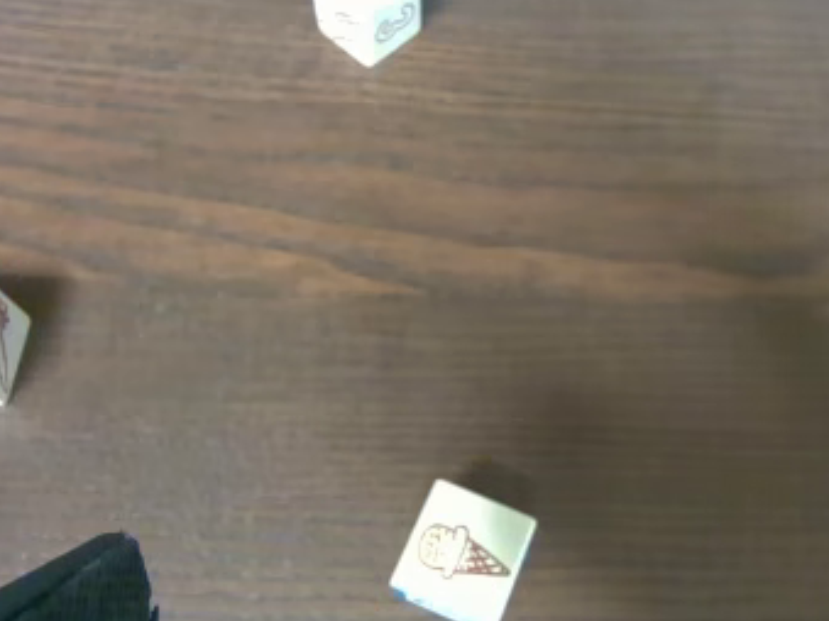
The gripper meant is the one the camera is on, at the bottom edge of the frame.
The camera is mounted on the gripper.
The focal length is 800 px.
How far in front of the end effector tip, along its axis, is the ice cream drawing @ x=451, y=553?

9.0 cm more.

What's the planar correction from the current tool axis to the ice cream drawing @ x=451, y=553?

Move the gripper 1.9 cm left and 7.4 cm down.

